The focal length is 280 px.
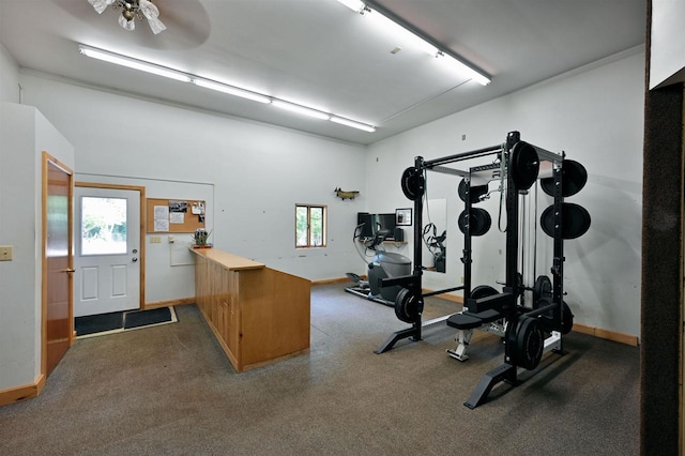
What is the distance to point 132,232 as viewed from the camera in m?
4.79

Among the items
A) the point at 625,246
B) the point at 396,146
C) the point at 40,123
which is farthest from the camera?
the point at 396,146

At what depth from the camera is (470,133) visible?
17.6 ft

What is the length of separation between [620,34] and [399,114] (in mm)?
3172

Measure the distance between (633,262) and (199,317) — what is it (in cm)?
610

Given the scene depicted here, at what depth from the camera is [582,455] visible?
5.92 feet

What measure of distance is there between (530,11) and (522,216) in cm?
270

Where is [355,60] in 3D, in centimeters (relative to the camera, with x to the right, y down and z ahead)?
(18, -227, 382)

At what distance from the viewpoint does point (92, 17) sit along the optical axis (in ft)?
9.91

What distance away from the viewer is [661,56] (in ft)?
3.46

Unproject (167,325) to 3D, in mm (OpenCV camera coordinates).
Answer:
(-2549, 1426, 4098)

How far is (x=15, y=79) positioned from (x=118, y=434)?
4.93 metres

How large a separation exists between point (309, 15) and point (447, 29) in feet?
5.12

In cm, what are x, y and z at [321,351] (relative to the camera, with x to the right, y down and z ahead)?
(-24, 144, 327)

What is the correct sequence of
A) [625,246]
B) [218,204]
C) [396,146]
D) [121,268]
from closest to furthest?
[625,246] → [121,268] → [218,204] → [396,146]

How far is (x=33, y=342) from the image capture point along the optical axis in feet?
7.84

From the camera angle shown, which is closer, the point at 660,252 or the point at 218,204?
the point at 660,252

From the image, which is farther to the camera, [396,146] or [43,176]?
[396,146]

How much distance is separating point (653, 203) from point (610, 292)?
355 cm

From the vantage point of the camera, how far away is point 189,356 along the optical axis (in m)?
3.15

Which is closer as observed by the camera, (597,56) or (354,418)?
(354,418)

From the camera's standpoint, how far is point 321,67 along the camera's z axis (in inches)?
158

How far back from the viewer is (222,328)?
11.1ft
